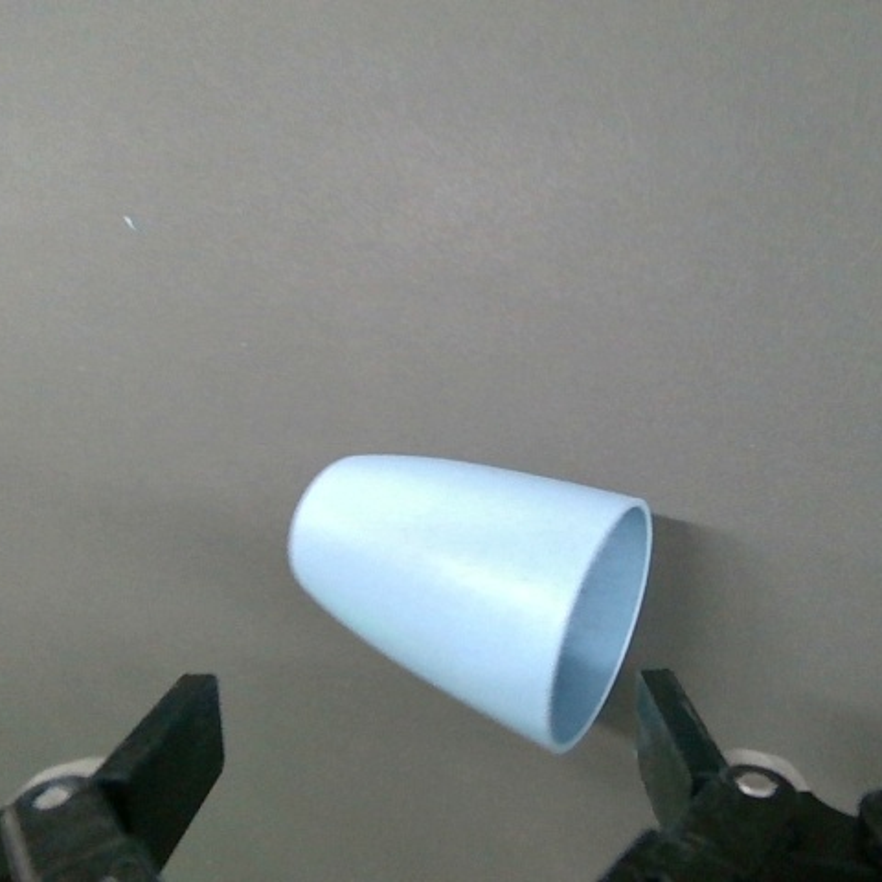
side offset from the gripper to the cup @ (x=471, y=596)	Right 9 millimetres
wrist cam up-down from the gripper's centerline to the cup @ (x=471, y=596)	Up 20 millimetres
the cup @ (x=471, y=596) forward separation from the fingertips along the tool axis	29 millimetres
